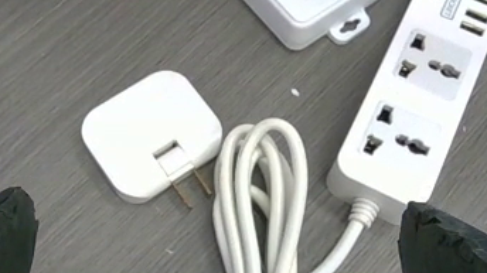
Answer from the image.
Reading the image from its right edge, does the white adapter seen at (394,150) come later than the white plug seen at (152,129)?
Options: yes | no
no
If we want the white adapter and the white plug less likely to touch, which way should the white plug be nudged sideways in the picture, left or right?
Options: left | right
left
